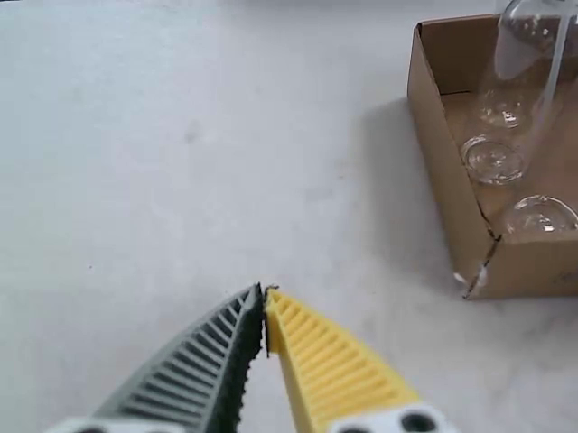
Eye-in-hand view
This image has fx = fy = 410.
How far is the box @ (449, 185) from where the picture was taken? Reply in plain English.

The distance from the camera to the box @ (449, 185) is 7.9 inches.

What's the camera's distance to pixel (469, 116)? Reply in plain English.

The camera is separated from pixel (469, 116) by 10.0 inches.

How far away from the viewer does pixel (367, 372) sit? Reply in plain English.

Relative to the camera, pixel (367, 372) sits at a depth of 3.7 inches.

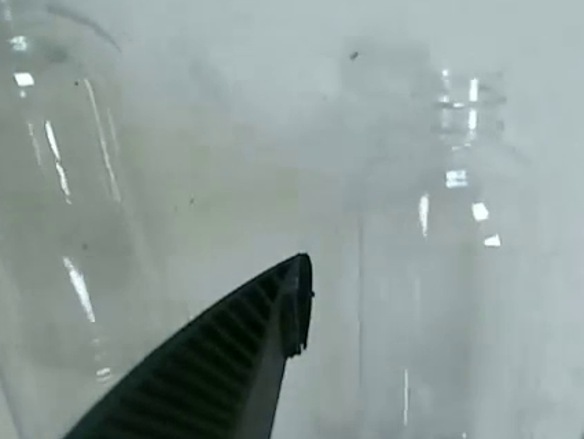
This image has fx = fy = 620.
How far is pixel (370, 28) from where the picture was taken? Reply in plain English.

The distance from the camera to pixel (370, 28) is 5.8 inches.

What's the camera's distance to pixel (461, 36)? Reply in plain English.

The camera is separated from pixel (461, 36) by 5.8 inches.

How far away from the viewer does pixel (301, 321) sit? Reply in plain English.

Relative to the camera, pixel (301, 321) sits at a depth of 5.1 inches.

